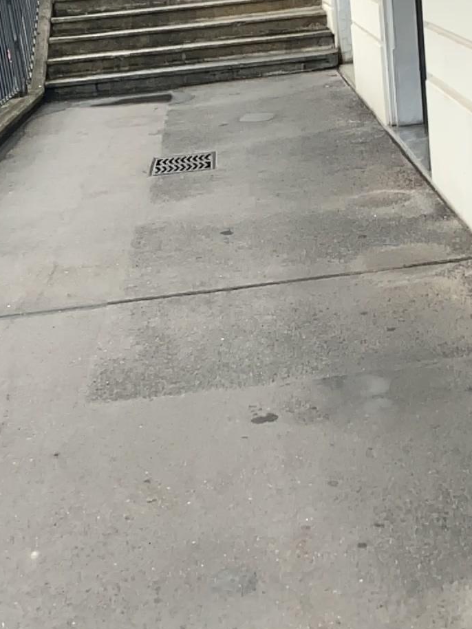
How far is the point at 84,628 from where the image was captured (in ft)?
8.13

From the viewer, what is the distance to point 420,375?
3.47 metres

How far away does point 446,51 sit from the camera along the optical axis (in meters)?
4.81

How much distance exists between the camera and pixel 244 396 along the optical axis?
11.5 feet

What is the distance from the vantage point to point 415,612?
7.75 ft

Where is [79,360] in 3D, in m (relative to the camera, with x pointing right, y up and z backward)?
(-0.55, -0.16, -3.94)

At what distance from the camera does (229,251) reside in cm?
492

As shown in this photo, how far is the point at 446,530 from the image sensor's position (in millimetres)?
2632

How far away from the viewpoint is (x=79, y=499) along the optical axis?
300cm

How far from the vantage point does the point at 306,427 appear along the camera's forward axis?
127 inches
